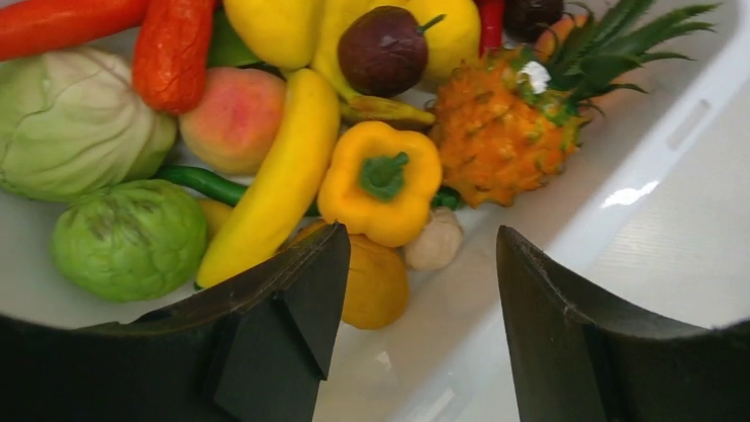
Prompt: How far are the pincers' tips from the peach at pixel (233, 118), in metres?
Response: 0.17

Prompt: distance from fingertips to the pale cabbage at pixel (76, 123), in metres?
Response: 0.21

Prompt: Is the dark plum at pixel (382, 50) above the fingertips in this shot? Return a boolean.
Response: True

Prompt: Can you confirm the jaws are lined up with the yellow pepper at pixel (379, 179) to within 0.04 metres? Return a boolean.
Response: False

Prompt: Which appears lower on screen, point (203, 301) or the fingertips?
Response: Point (203, 301)

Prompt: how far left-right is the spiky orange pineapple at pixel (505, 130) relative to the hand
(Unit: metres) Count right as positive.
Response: +0.05

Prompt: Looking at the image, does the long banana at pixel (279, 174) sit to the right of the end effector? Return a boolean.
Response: False

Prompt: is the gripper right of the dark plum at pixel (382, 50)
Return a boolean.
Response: True

